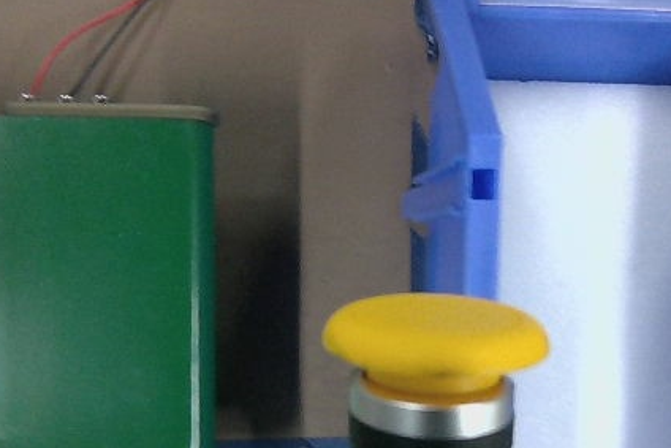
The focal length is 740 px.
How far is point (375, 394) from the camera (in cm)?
13.4
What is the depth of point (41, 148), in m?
0.296
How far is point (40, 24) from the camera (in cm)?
35.7
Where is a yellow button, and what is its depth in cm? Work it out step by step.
Pixel: (428, 345)
Edge pixels: (323, 340), (546, 350)
Apparent size = √((546 - 323)² + (350 - 340)²) = 223 px
True size ≈ 4.3 cm
Distance from the camera = focal length · true size / apparent size = 740 · 4.3 / 223 = 14.3 cm
